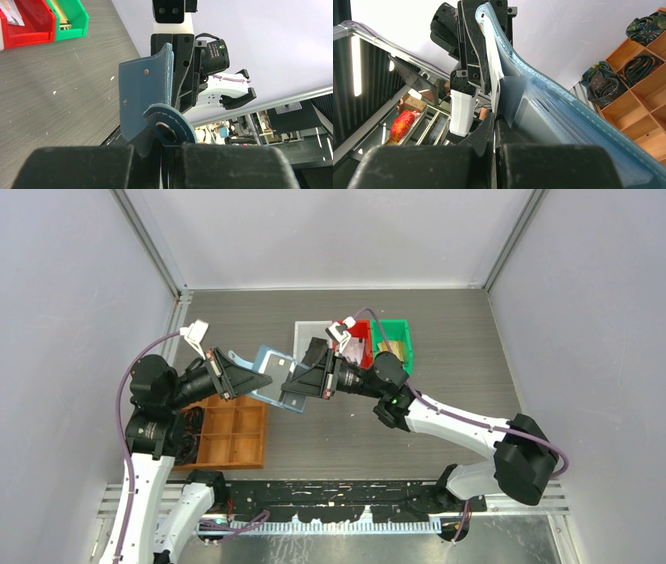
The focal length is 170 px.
Operator: What's the straight distance from pixel <206, 87> over to pixel <268, 104>?
a) 55.8 cm
b) 88.4 cm
c) 22.2 cm
d) 35.2 cm
Robot: a
Operator: Which has the lower depth value, pixel <173, 143> or pixel <219, 89>?
a) pixel <219, 89>
b) pixel <173, 143>
Robot: b
Operator: I'd like to know which is nearer the camera: pixel <298, 158> or pixel <147, 10>.
a) pixel <298, 158>
b) pixel <147, 10>
Robot: b
Operator: How far away does pixel <311, 138> sit from the point where this was shot?
a) 4610.4 cm
b) 2101.4 cm
c) 436.6 cm
d) 957.8 cm
Robot: c
Operator: Pixel <268, 104> — depth?
a) 130.0 cm
b) 29.8 cm
c) 48.7 cm
d) 79.5 cm
Robot: d
Operator: Estimate depth: pixel <206, 87>.
a) 39.8 cm
b) 21.1 cm
Robot: a
Operator: Distance, pixel <173, 143> to pixel <298, 158>?
a) 547.4 cm
b) 1164.8 cm
Robot: a
